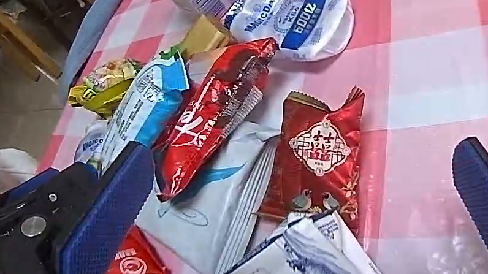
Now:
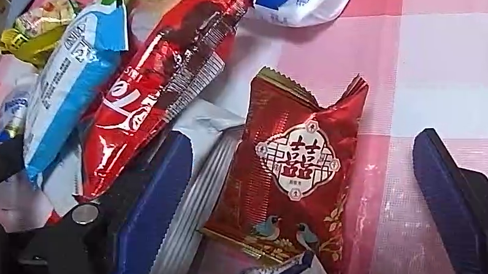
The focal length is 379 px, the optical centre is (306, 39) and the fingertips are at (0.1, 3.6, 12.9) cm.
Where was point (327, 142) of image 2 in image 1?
[339, 134]
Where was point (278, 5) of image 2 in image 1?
[297, 46]
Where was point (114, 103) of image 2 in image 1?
[183, 128]
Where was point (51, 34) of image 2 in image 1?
[116, 87]
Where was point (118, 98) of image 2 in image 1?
[186, 123]
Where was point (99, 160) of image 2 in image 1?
[175, 169]
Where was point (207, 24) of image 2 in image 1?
[247, 65]
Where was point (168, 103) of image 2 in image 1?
[224, 124]
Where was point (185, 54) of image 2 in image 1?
[233, 88]
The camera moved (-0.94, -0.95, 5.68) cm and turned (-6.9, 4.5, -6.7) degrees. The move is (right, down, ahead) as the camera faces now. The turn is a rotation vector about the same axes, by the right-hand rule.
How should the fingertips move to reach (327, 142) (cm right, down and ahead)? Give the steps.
Same point in image 1: (339, 134)
Lens distortion: small
Without the rotation = (339, 134) rotated by (6.9, -4.5, 6.7) degrees = (300, 88)
Parallax in y = 88 - 142 = -54 px
Pixels from centre = 88 - 39 = 49 px
Depth = (focal length * move down - pixels from centre * move ahead) / parallax = (379 * (-0.95) - 49 * 5.68) / (-54) = (-360.05 - 278.32) / (-54) = -638.37 / (-54) = 11.8 cm
Right of the camera = (x - centre x) * depth / focal length = (327 - 306) * 11.8 / 379 = 0.7 cm
Down from the camera = (y - centre y) * depth / focal length = (142 - 39) * 11.8 / 379 = 3.2 cm
Offset = (right, down, depth) - fingertips = (0.7, 3.2, 11.8) - (0.1, 3.6, 12.9) = (0.6, -0.4, -1.1) cm
If I closed now, would that point be between the fingertips? yes
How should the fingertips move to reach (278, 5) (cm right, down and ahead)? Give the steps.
Same point in image 1: (297, 46)
Lens distortion: small
Without the rotation = (297, 46) rotated by (6.9, -4.5, 6.7) degrees = (269, -3)
Parallax in x = 269 - 278 = -9 px, too small to triangulate
Depth by eye ≈ 16.7 cm
Right of the camera = (x - centre x) * depth / focal length = (278 - 306) * 16.7 / 379 = -1.2 cm
Down from the camera = (y - centre y) * depth / focal length = (5 - 39) * 16.7 / 379 = -1.5 cm
Offset = (right, down, depth) - fingertips = (-1.2, -1.5, 16.7) - (0.1, 3.6, 12.9) = (-1.3, -5.1, 3.8) cm
If I closed now, would that point be between the fingertips? no
